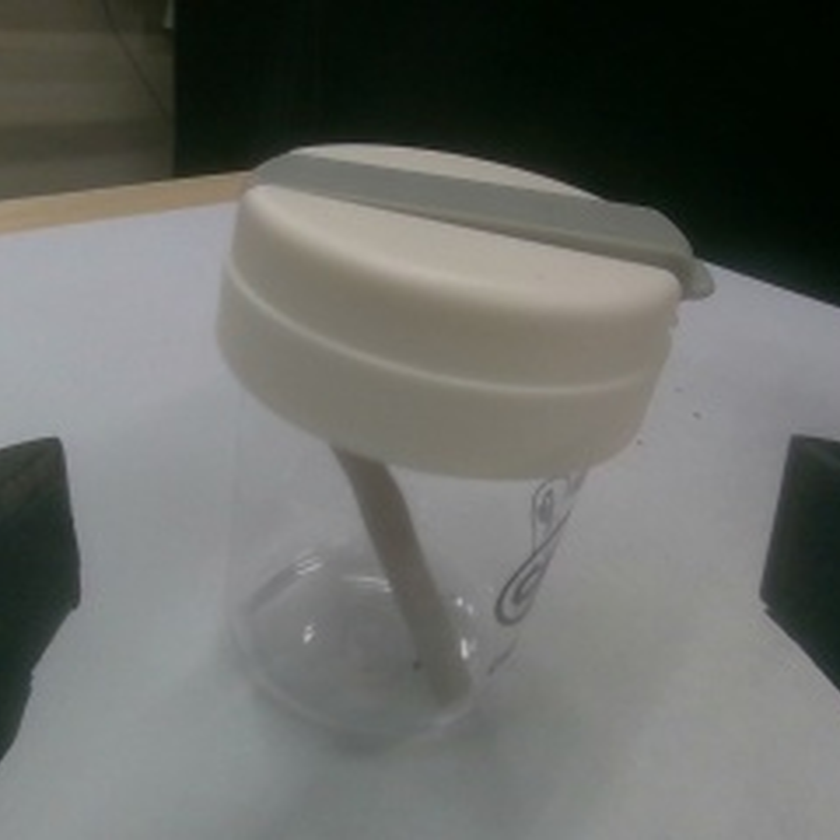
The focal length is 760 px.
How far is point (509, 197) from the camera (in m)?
0.138
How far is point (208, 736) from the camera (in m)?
0.169
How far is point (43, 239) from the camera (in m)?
0.386
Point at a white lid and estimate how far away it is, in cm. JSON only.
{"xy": [453, 344], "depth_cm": 10.7}
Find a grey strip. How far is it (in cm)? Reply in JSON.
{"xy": [607, 229], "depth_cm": 13.0}
